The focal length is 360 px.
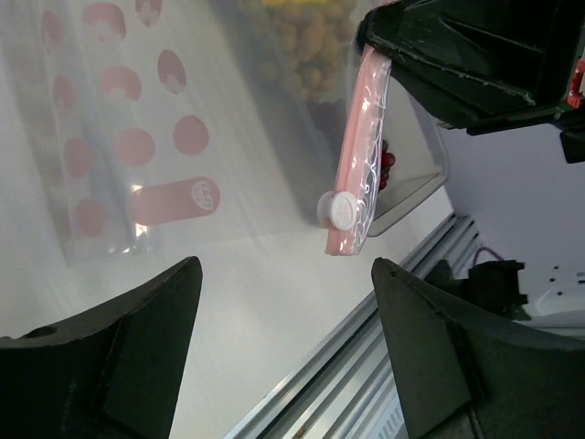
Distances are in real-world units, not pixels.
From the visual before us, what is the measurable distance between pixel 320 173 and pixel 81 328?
419 millimetres

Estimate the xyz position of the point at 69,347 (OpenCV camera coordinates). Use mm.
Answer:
(-39, 22, 61)

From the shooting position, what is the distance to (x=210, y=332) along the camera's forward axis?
323mm

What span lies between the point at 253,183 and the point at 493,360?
1.149ft

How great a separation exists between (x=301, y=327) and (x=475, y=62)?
12.33 inches

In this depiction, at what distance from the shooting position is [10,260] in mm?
237

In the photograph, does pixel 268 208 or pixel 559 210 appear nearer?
pixel 268 208

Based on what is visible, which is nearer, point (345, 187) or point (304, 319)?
point (345, 187)

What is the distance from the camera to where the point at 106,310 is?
8.9cm

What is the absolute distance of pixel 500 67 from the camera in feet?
0.52

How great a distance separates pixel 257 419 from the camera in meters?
0.34

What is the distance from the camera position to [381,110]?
5.89 inches

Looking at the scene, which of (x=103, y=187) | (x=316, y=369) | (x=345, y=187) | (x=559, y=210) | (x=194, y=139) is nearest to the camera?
(x=345, y=187)

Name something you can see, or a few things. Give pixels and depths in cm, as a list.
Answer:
- dark red grapes [388,165]: 47.3 cm

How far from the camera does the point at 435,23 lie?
0.487 ft

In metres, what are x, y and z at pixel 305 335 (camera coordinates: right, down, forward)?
(0.013, 0.126, 0.399)

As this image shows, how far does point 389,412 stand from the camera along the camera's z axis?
1.524 feet

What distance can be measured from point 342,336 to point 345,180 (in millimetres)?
338
